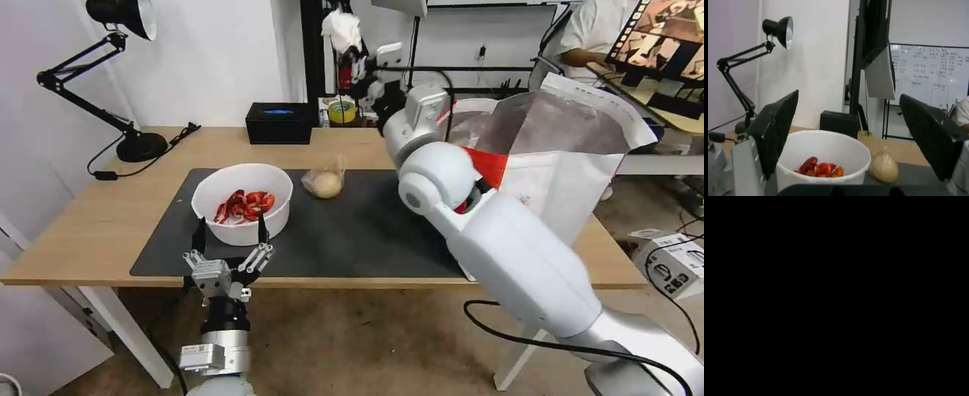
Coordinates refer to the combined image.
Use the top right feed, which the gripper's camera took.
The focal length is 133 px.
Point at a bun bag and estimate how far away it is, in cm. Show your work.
Position in the image: (883, 167)
Edge pixels: (871, 174), (895, 160)
Size in the image = sqrt((895 - 871)^2 + (174 - 160)^2) = 28 px
True size: about 8.5 cm
Distance from the camera = focal length * true size / size in the image = 133 * 8.5 / 28 = 40.4 cm
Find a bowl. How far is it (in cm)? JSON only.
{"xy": [824, 152], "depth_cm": 41.4}
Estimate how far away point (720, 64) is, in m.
0.627
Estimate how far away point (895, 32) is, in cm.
280.2
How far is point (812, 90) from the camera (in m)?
0.819
